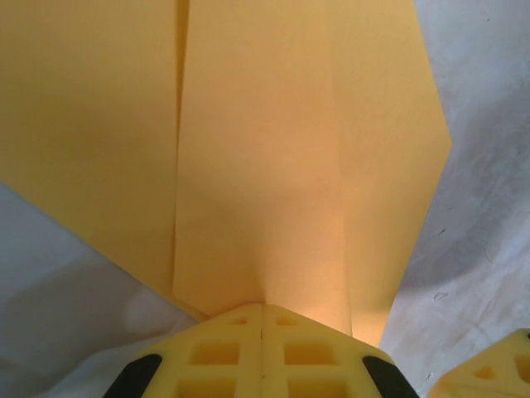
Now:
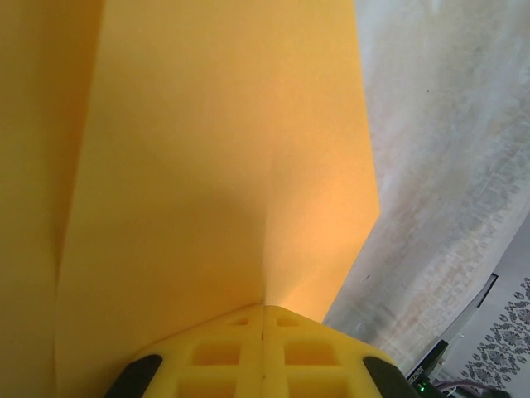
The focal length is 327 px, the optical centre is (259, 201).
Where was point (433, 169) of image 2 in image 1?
[506, 113]
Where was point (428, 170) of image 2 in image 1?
[500, 113]
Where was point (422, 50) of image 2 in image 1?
out of view
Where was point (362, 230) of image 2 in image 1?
[432, 170]
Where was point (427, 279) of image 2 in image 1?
[517, 257]
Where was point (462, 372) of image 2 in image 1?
out of view
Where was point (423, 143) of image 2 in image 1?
[490, 78]
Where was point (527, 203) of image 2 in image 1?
out of view
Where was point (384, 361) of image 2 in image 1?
on the gripper
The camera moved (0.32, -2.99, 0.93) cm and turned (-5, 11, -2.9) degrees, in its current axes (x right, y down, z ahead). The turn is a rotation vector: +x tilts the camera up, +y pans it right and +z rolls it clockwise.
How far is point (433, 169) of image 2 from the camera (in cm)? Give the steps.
Same point in image 1: (506, 113)
Lens distortion: small
Without the rotation = (506, 113) rotated by (5, -11, 2.9) degrees = (428, 104)
Disparity in y = 104 − 169 = -65 px
Pixels from centre = 104 − 201 = -97 px
Depth = (focal length × move down − pixels from centre × move ahead) ÷ disparity = (327 × (-2.99) − (-97) × 0.93) ÷ (-65) = (-977.73 − (-90.21)) ÷ (-65) = -887.52 ÷ (-65) = 13.7 cm
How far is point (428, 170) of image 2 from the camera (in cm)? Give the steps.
Same point in image 1: (500, 113)
Lens distortion: small
Without the rotation = (500, 113) rotated by (5, -11, 2.9) degrees = (423, 103)
Disparity in y = 103 − 170 = -67 px
Pixels from centre = 103 − 201 = -98 px
Depth = (focal length × move down − pixels from centre × move ahead) ÷ disparity = (327 × (-2.99) − (-98) × 0.93) ÷ (-67) = (-977.73 − (-91.14)) ÷ (-67) = -886.59 ÷ (-67) = 13.2 cm
